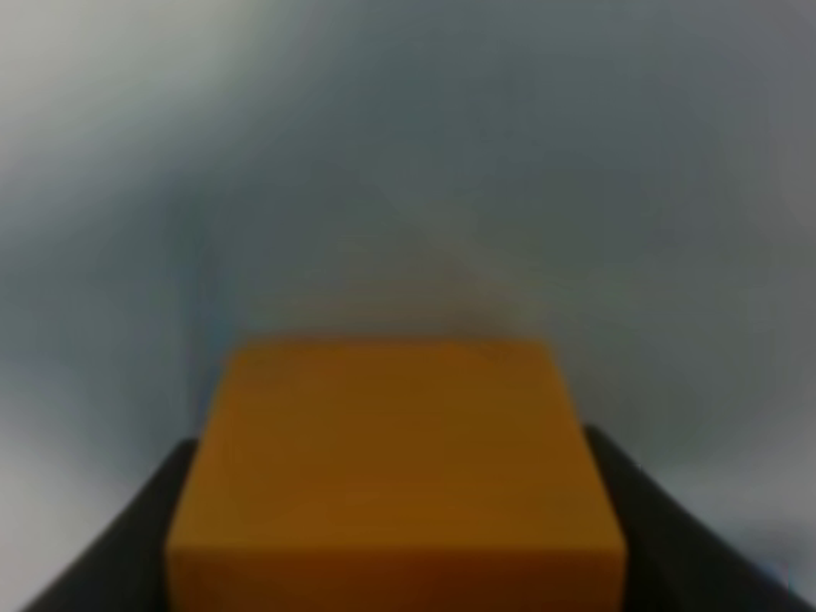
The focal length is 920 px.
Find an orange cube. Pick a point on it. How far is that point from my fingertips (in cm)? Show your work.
Where the fingertips would meet: at (378, 486), depth ≈ 12.0 cm
Orange cube: at (392, 466), depth ≈ 9.7 cm
Forward = object depth - fingertip depth = 9.7 - 12.0 = -2.3 cm
Right of the fingertips ≈ 0.1 cm
Down from the fingertips ≈ -0.8 cm
Distance = √(forward² + right² + down²) = √((-2.3)² + 0.1² + (-0.8)²) = 2.4 cm
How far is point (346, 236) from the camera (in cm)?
11.1
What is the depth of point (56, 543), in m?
0.128
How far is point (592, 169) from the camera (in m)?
0.108
